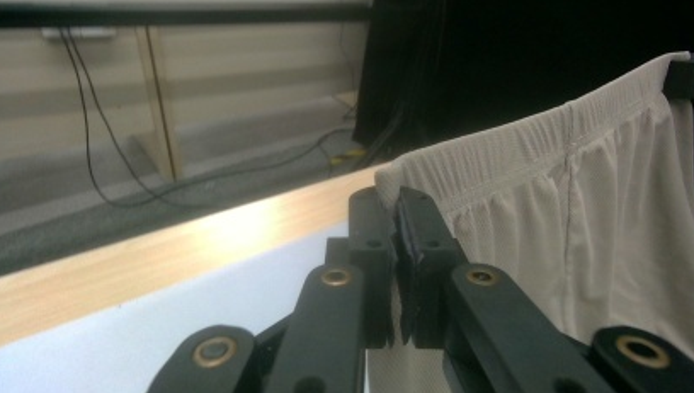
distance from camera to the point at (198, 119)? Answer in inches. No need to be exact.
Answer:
around 57 in
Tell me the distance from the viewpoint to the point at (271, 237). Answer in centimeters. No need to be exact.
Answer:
around 43 cm
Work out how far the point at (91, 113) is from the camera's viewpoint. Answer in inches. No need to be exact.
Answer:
around 47 in
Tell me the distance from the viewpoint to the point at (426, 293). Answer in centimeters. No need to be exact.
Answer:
around 8 cm
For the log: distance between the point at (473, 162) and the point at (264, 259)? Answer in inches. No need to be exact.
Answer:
around 11 in
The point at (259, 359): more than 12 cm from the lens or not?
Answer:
no
